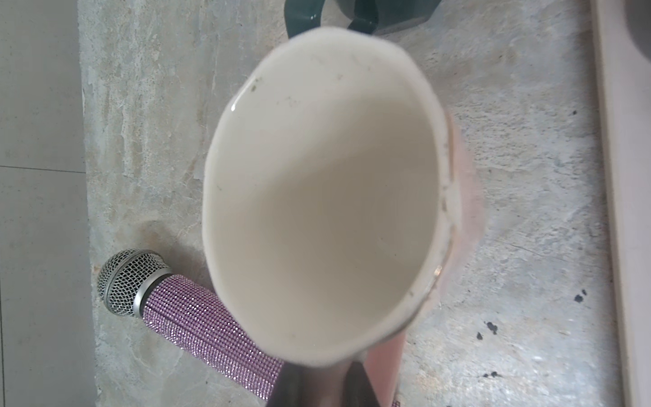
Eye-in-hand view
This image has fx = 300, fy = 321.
1. Could you estimate how far the surface at x=636, y=337 is from the camera? Reply in plain English.
About 15.8 cm from the camera.
2. Looking at this photo, what's the depth of the microphone near x=189, y=315? Reply in plain English.
About 20.7 cm from the camera.
3. Determine the distance from the surface at x=627, y=141 to the microphone near x=189, y=315. Reply in plain English.
Somewhere around 27.2 cm.
4. Which one is less deep in the scene, the surface at x=497, y=153 or the surface at x=148, y=392? Reply in plain English.
The surface at x=497, y=153 is nearer.
5. Compare the depth of the surface at x=337, y=70 and the surface at x=536, y=214; which is closer to the camera? Reply in plain English.
The surface at x=337, y=70 is closer.
6. Less than 8.1 cm from the camera: is that where the surface at x=213, y=345 is? (Y/N)
N
